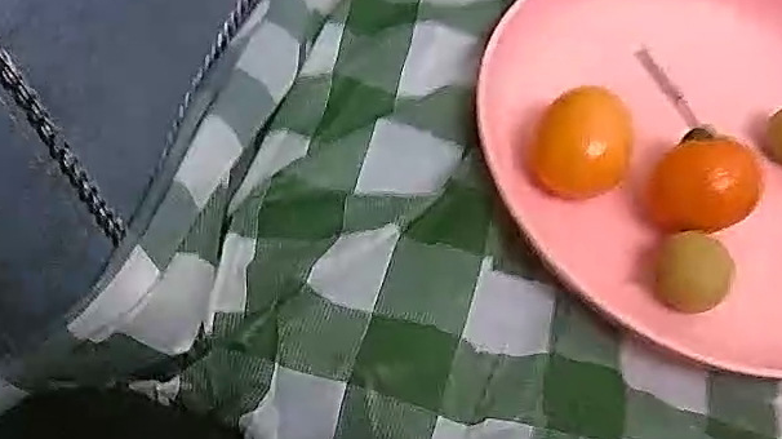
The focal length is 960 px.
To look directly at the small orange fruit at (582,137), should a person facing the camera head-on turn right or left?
left

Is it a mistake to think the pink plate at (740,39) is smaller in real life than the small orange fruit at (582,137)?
yes

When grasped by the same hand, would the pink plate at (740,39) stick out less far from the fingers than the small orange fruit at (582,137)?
no

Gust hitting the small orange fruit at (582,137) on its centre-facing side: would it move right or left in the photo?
right

